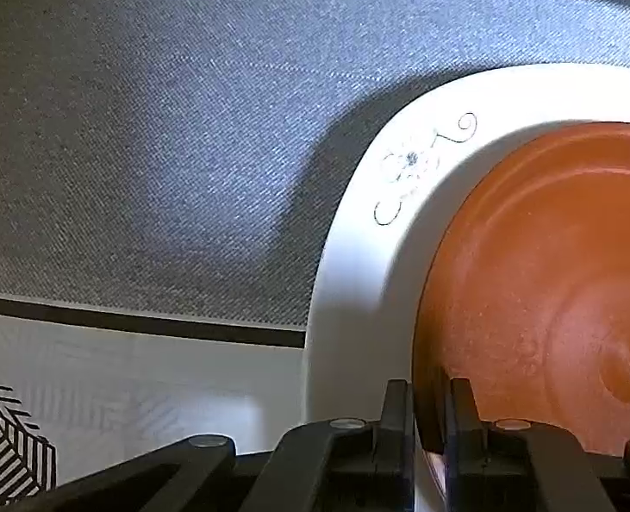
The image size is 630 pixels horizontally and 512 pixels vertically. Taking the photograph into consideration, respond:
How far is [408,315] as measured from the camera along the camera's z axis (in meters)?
0.15

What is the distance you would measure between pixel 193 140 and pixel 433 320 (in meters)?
0.09

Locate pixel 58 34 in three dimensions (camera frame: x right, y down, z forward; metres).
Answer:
(-0.089, -0.071, 0.192)

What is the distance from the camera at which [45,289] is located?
0.581ft

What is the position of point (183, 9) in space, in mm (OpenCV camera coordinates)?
(-46, -79, 196)

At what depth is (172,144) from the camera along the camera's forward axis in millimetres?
188

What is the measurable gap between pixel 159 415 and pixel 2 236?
0.07 metres

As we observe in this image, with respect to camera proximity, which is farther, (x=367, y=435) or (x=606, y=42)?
(x=606, y=42)

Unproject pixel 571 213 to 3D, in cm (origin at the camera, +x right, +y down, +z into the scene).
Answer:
(6.9, -1.1, 16.2)

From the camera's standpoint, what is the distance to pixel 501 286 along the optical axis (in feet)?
0.52

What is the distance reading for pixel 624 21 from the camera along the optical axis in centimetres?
20.8

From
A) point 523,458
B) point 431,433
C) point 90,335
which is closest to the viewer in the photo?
point 523,458

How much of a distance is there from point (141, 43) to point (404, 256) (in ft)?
0.37

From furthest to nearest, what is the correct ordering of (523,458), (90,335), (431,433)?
(90,335) → (431,433) → (523,458)

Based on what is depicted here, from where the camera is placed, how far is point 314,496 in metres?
0.08

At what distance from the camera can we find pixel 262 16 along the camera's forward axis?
0.649 ft

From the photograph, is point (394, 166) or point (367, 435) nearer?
point (367, 435)

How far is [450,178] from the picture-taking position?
15.2cm

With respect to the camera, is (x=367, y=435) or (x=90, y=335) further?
(x=90, y=335)

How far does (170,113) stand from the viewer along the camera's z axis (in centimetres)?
19.0

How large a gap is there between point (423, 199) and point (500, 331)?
0.131 feet

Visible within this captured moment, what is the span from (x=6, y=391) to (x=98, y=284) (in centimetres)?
4.4

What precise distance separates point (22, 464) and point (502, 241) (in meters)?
0.15
